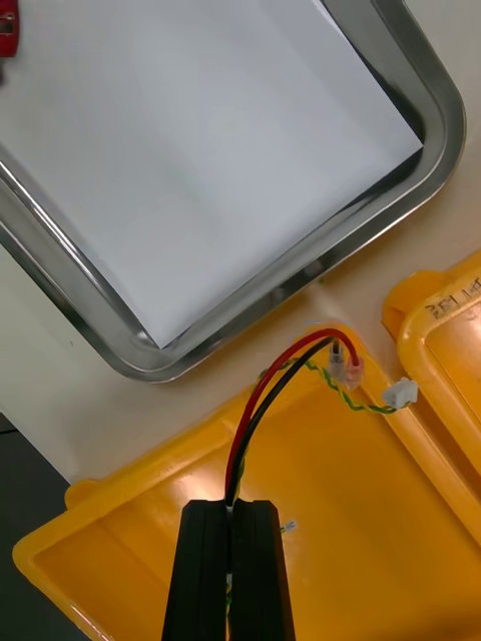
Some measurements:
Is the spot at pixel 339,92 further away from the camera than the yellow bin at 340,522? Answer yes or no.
no
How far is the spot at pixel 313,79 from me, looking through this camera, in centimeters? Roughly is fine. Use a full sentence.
The z-distance from the camera to the spot at pixel 313,79 is 23 centimeters.
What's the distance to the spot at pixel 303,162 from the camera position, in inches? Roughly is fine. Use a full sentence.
In this image, the depth of the spot at pixel 303,162 is roughly 9 inches.
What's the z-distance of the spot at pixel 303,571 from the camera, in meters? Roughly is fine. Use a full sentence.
Along the camera's viewing axis, the spot at pixel 303,571 is 0.35 meters out.
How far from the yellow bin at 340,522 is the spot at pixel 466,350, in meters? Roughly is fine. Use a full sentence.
The 3D distance between the spot at pixel 466,350 and the yellow bin at 340,522 comes to 0.17 meters.
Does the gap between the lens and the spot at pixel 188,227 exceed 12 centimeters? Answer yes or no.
yes
